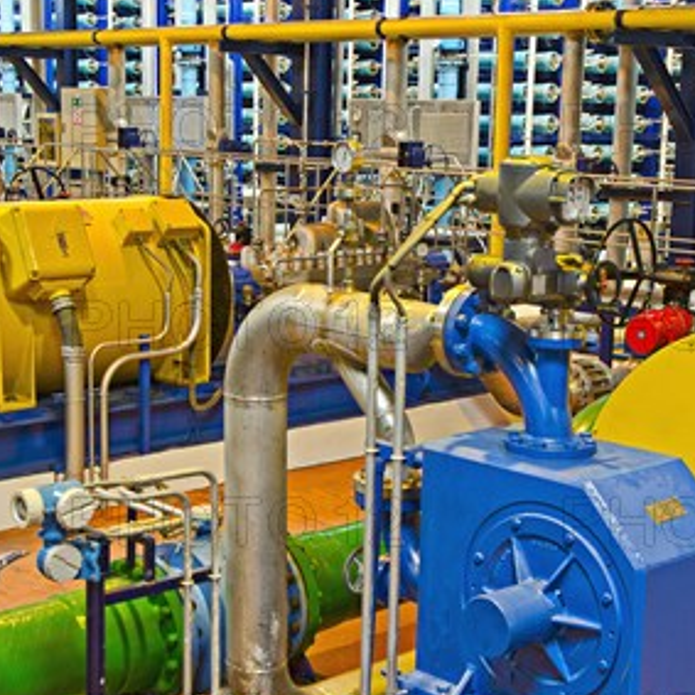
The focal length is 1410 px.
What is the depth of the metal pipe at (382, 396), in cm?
414.5
